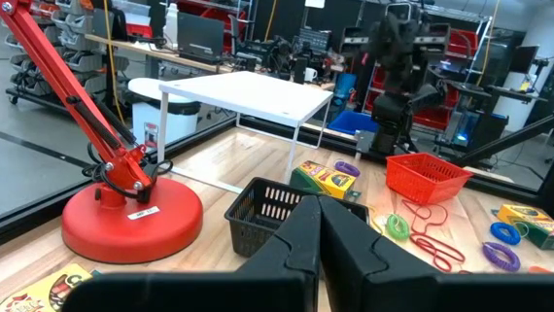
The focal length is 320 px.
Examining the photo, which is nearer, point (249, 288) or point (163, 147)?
point (249, 288)

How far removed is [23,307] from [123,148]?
15.6 centimetres

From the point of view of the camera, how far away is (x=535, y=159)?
11.279ft

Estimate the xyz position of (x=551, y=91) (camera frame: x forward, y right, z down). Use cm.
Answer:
(365.4, 333.7, -77.9)

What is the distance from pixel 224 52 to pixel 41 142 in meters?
1.478

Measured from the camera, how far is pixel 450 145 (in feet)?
11.145

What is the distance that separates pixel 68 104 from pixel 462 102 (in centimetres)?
397.4

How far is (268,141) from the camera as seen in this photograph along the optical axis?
0.732m

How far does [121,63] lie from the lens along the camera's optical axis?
2.756m

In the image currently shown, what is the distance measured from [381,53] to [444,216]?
1.007ft

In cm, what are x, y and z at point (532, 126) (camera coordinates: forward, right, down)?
(62.9, 53.2, -6.1)

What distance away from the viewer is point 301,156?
26.91 inches

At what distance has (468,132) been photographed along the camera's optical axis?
3506mm

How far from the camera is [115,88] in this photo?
7.356ft

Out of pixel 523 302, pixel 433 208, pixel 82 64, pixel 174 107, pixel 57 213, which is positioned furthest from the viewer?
pixel 82 64

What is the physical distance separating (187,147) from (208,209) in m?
0.204

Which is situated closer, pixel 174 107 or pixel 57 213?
pixel 57 213

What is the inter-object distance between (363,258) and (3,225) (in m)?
0.388

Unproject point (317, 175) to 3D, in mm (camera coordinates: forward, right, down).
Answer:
(531, 69, 33)

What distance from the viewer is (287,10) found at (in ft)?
14.471

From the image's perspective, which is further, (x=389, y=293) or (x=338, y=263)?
(x=338, y=263)

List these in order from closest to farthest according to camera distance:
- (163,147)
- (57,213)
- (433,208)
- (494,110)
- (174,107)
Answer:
(57,213) → (163,147) → (433,208) → (174,107) → (494,110)

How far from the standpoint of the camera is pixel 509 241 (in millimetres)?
485
